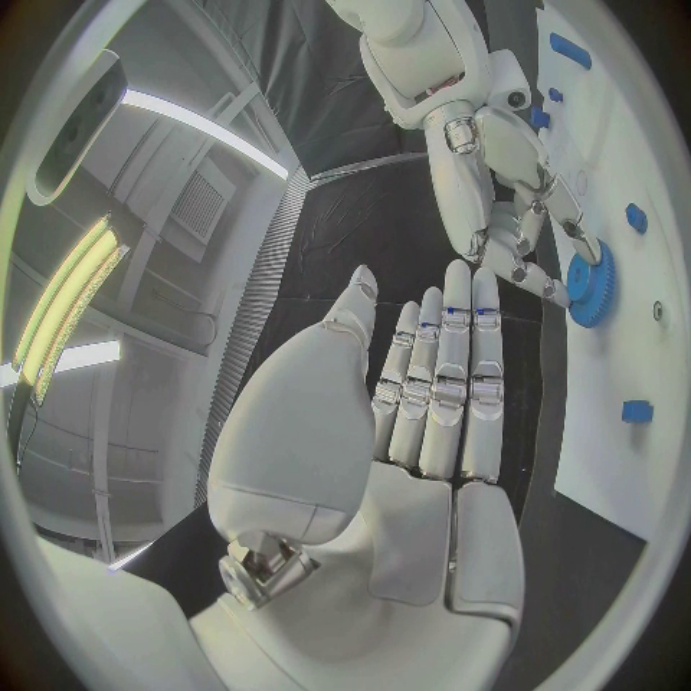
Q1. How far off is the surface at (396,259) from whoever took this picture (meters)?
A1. about 0.81 m

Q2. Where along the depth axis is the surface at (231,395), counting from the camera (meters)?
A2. about 1.22 m

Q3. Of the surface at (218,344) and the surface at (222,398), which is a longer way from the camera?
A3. the surface at (218,344)

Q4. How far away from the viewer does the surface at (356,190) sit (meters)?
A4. about 1.05 m

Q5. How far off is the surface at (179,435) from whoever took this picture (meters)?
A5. about 1.35 m

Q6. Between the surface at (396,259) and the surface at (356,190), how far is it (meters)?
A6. about 0.54 m

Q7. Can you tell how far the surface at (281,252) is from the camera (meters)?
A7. about 1.27 m

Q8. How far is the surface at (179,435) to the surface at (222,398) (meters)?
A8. about 0.73 m

